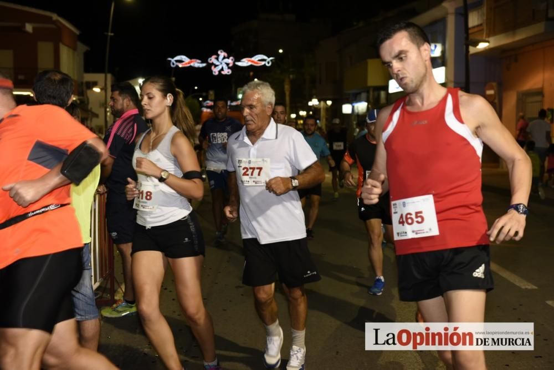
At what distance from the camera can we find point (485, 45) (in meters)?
20.7

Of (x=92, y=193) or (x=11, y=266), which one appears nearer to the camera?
(x=11, y=266)

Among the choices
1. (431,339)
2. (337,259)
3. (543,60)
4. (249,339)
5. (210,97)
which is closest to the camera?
(431,339)

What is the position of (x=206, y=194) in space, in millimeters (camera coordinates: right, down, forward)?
(-1951, 262, 17656)

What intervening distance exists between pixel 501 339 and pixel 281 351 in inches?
70.0

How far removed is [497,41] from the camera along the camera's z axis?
2297 centimetres

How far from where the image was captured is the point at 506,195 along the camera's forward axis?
52.0 feet

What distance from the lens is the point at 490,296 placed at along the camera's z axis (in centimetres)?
654

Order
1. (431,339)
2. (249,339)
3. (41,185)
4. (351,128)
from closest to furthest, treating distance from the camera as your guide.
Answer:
(41,185) → (431,339) → (249,339) → (351,128)

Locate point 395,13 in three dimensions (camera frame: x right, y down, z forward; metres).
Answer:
(7.67, -11.09, 40.97)

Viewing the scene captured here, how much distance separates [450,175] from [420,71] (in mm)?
569

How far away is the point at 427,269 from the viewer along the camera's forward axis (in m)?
3.29

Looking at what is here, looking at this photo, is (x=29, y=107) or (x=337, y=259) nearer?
(x=29, y=107)

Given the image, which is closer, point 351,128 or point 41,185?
point 41,185

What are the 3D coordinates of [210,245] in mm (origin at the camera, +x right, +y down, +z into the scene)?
(-1031, 941, 9883)

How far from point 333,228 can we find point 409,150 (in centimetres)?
805

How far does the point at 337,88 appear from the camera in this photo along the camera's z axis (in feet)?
181

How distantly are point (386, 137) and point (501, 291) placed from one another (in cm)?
397

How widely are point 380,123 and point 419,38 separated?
20.8 inches

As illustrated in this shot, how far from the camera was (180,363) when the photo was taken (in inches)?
170

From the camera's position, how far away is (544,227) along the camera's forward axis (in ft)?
36.0

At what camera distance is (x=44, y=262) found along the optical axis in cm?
301

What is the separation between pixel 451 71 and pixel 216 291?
23635mm
